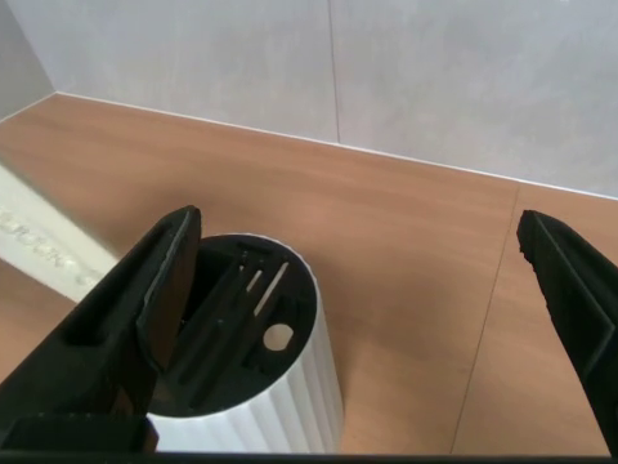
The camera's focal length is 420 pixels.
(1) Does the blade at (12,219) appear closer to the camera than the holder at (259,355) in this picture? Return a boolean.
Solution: true
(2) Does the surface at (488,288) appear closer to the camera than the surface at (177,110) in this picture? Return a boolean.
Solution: true
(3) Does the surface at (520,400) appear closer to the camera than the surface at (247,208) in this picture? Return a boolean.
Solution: true
